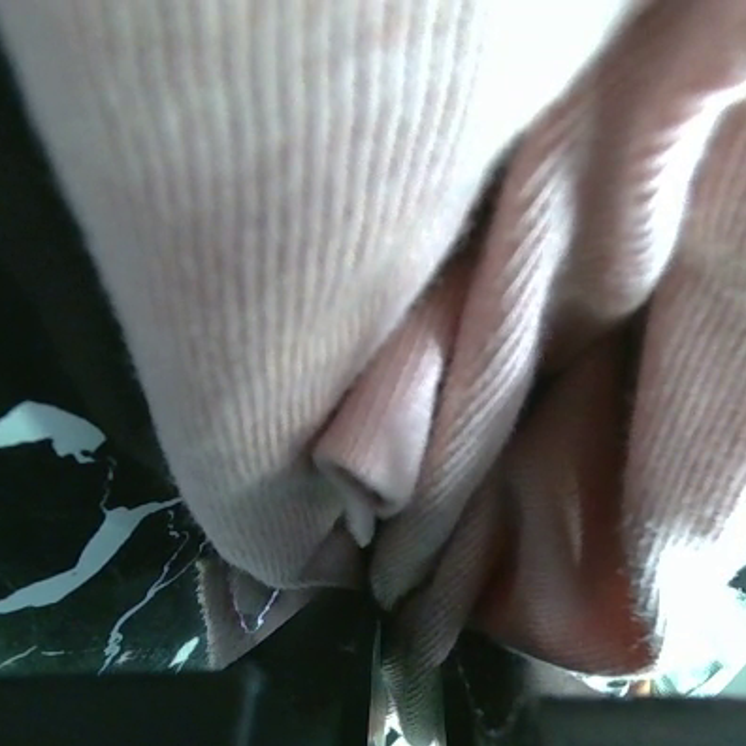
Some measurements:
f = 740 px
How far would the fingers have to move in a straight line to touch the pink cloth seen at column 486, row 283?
Distance is 9.5 centimeters.
